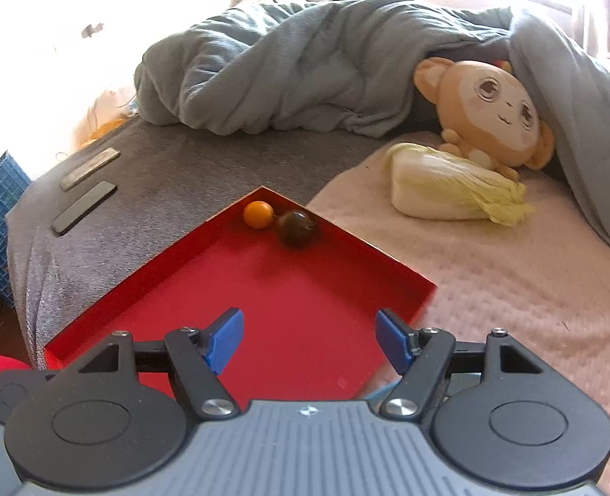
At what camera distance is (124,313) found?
0.299 metres

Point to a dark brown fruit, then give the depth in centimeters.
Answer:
[296,229], 32.6 centimeters

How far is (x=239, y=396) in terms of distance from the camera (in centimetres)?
23.7

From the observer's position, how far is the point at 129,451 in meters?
0.039

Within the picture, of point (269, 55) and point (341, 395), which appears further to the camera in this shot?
point (269, 55)

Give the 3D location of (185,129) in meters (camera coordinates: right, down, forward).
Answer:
(-0.275, -0.269, 0.640)

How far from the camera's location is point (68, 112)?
1.189 metres

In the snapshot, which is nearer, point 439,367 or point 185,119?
point 439,367

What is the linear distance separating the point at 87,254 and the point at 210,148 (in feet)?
0.987

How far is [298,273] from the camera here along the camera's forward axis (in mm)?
320

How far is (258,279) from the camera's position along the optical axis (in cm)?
32.1

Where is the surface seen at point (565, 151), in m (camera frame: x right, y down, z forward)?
(0.389, -0.141, 0.325)

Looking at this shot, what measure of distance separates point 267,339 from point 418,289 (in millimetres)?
146

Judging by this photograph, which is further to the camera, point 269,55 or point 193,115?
point 193,115

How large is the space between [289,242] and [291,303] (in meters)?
0.069

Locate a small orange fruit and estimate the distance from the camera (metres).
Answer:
[259,214], 0.355 metres

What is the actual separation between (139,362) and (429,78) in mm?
468

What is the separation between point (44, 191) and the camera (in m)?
0.563

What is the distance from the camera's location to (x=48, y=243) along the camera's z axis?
1.363ft
